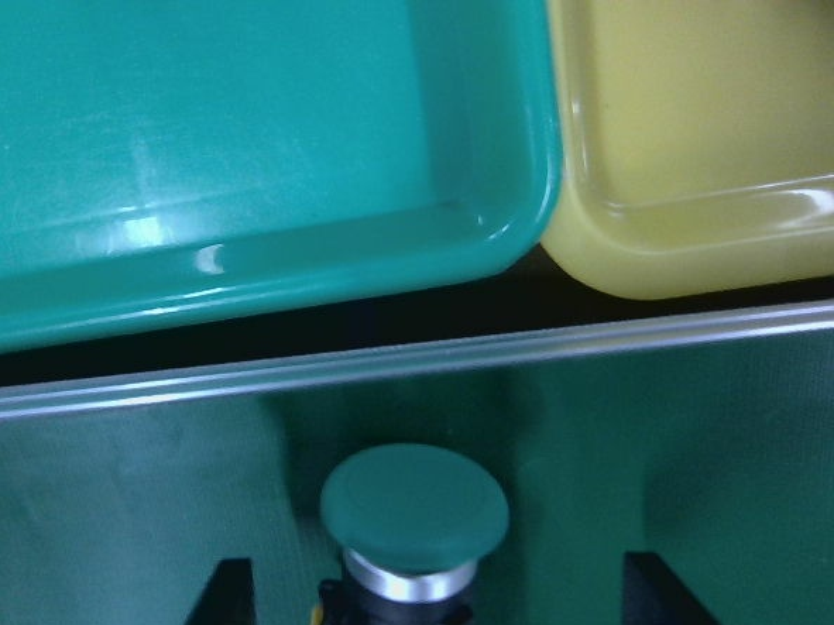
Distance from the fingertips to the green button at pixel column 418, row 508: one inch.
